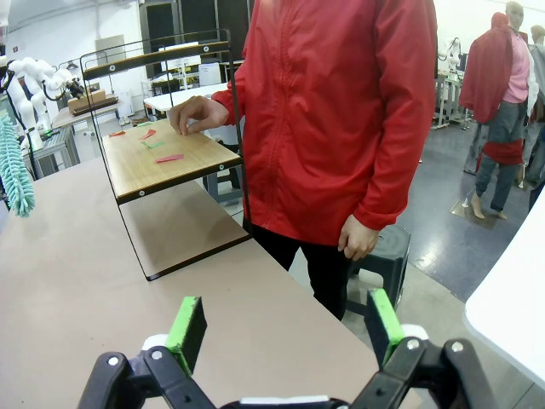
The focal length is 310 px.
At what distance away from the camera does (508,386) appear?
0.88 metres

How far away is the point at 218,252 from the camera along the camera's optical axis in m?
0.54

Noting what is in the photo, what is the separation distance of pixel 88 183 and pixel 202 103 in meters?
0.53

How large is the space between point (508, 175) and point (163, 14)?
654.2cm

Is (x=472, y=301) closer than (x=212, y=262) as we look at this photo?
Yes

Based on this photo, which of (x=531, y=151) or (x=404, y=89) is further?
(x=531, y=151)

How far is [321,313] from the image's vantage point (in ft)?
1.36

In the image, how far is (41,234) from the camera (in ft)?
2.02

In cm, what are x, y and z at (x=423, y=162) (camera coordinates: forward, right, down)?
(293.2, 158.8, -52.3)

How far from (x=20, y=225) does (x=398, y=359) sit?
946mm

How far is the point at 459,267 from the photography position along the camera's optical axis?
1620 mm

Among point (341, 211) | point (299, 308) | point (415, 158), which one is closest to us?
point (299, 308)

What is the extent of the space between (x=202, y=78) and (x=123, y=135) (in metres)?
4.96

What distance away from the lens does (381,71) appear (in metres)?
0.47

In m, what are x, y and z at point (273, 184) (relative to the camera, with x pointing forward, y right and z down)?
(0.661, 0.003, -0.060)

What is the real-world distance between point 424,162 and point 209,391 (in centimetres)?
318.8

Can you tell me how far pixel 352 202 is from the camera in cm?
58.8

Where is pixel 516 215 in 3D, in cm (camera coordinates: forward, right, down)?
(200.4, 205.5, 2.5)

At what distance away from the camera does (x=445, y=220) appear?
204.3cm

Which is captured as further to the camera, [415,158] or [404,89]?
[415,158]

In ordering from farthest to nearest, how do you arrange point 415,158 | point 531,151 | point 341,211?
1. point 531,151
2. point 341,211
3. point 415,158

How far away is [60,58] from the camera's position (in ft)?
13.68

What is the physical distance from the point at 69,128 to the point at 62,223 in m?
2.29
